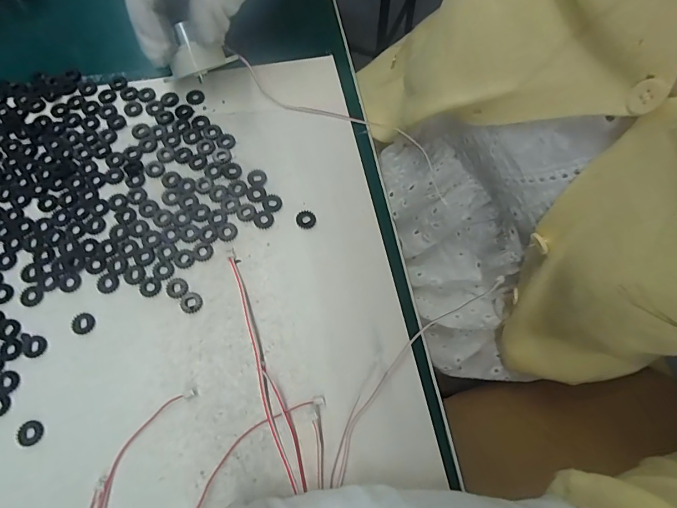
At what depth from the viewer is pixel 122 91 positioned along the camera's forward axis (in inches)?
9.49

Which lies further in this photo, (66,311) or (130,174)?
(130,174)

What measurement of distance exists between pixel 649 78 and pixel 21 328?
0.968 ft

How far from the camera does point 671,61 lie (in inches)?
6.17

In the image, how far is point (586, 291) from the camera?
0.221m

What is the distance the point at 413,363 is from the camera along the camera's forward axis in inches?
7.69

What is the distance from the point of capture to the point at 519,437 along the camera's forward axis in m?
0.301

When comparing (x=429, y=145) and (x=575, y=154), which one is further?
(x=429, y=145)

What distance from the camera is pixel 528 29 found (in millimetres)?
189

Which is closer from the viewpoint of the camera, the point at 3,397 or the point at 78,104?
the point at 3,397

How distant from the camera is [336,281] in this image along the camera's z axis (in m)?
0.208

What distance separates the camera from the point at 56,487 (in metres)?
0.163

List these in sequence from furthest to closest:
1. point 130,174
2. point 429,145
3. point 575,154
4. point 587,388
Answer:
point 587,388 > point 429,145 > point 130,174 > point 575,154

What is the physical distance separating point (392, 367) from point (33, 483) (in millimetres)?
166

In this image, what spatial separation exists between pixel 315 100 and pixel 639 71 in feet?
0.524

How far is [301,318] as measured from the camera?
0.651 feet

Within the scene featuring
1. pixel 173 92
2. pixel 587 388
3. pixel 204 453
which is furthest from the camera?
pixel 587 388

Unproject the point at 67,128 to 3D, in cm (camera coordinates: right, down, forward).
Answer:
(-16.1, -7.4, 22.9)

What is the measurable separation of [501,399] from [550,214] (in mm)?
196

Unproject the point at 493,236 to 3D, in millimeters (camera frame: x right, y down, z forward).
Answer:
(110, -12, 295)

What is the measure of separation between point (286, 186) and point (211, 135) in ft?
0.184

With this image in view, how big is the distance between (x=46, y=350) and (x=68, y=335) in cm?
1.1

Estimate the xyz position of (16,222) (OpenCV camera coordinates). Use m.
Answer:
(-0.175, -0.017, 0.206)
